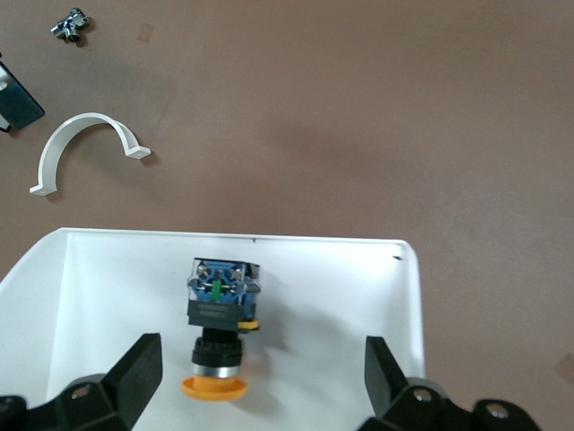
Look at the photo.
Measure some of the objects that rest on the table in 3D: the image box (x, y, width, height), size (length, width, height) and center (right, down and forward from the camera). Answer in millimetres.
white curved plastic bracket: [30, 113, 122, 83], [199, 97, 21], [-299, -102, 520] mm

